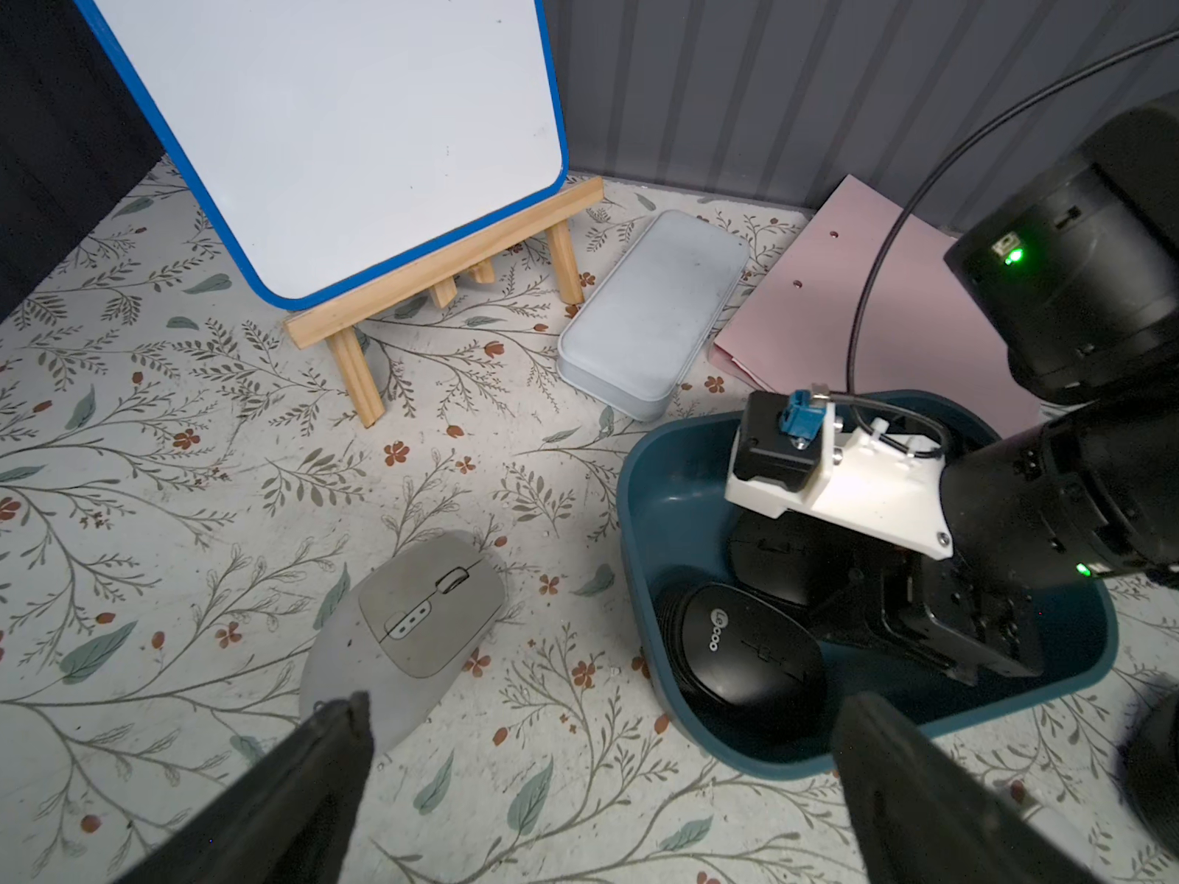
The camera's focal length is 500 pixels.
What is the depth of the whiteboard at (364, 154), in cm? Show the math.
True span: about 21.3 cm
Edge pixels: (170, 154), (566, 154)
Span in the image = 566 - 170 = 396 px
Distance = focal length * true span / span in the image = 500 * 21.3 / 396 = 26.9 cm
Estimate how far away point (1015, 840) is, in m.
0.060
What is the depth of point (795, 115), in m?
0.483
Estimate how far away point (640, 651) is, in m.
0.276
